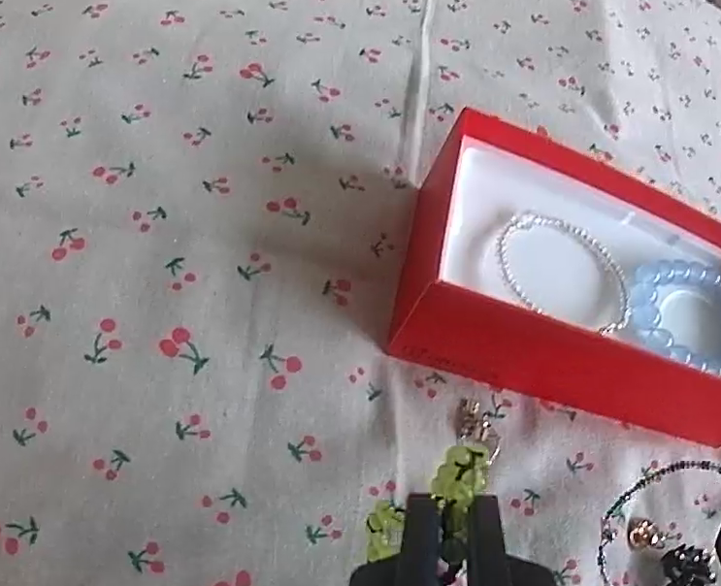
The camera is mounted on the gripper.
The distance between the lens and the point at (324, 108) is 28.3 cm.
The distance between the lens and the point at (47, 445) is 17.7 cm.
The distance between the lens and the point at (397, 133) is 29.0 cm.
The distance between the lens and the point at (428, 162) is 28.8 cm.
The distance between the lens and the point at (659, 264) is 24.1 cm.
